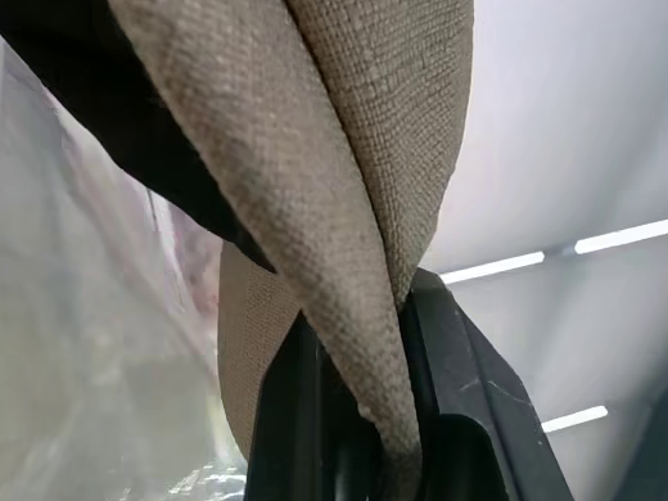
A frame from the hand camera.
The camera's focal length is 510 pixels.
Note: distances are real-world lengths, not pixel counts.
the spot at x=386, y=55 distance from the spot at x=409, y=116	0.4 inches.
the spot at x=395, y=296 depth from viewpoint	2.9 inches.
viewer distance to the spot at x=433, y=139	3.1 inches.
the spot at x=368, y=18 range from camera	2.5 inches.
